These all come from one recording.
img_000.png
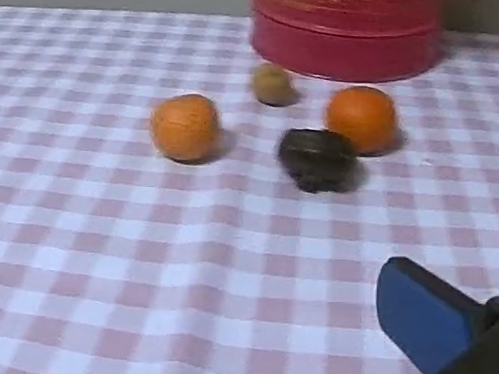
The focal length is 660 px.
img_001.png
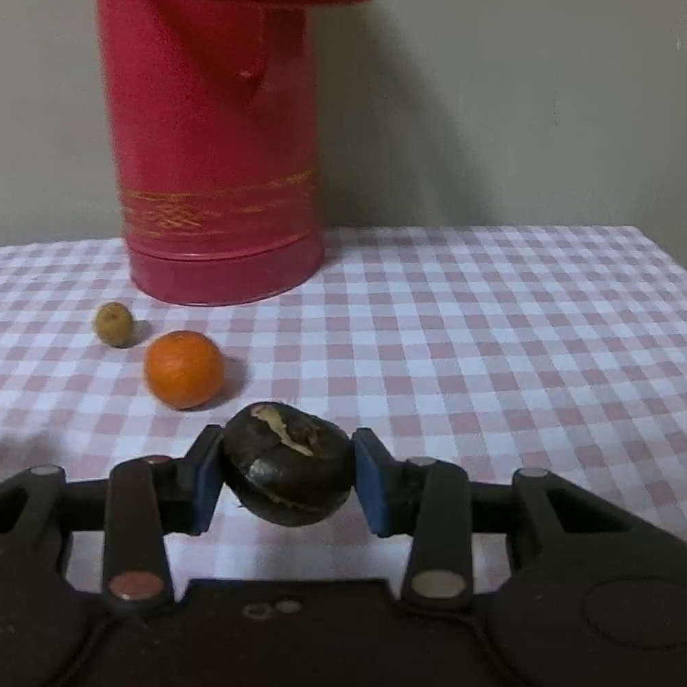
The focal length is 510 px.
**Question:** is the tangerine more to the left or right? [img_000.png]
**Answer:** Right

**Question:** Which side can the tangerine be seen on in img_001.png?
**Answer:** Left

